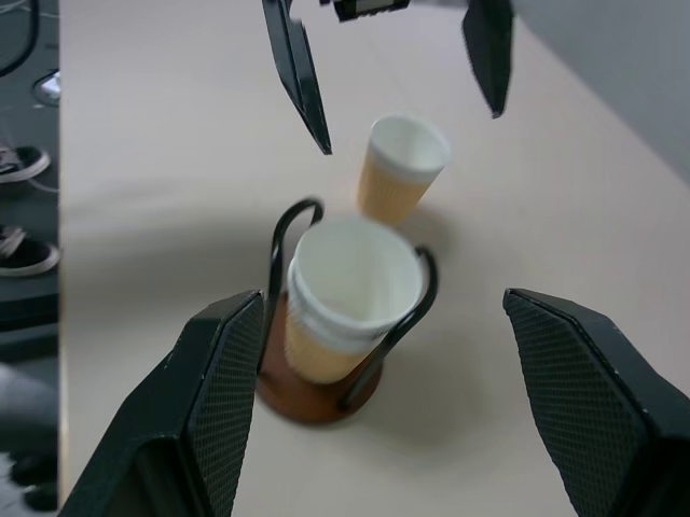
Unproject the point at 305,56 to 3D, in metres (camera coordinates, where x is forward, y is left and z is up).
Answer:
(0.166, 0.013, 0.079)

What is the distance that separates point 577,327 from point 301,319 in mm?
163

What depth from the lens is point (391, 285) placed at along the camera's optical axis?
24.1 cm

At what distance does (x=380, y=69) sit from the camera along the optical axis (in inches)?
22.31

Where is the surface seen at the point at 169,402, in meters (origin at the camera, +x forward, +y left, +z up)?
(0.062, 0.025, -0.021)

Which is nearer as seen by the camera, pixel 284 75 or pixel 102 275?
pixel 284 75

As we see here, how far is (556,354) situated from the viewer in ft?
0.265

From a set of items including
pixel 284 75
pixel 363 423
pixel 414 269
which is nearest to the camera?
pixel 284 75

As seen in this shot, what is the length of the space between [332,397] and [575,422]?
22.3 centimetres

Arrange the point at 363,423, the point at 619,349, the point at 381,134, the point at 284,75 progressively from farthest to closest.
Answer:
the point at 381,134
the point at 363,423
the point at 284,75
the point at 619,349

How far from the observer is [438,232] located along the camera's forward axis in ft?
1.357

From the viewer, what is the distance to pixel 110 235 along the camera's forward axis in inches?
12.67

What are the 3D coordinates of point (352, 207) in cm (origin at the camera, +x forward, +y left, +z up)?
(40.6, -1.2, 4.9)

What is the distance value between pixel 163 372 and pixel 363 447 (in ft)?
0.783

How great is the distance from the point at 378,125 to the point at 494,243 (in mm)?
167

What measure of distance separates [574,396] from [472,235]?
14.28 inches

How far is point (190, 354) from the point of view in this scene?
70mm

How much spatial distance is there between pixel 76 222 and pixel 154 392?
0.312 m

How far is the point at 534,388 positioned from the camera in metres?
0.091

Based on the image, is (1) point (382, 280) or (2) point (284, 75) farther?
(1) point (382, 280)

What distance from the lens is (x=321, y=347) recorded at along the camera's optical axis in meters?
0.232

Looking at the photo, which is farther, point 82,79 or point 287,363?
point 82,79

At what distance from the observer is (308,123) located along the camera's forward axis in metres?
0.171
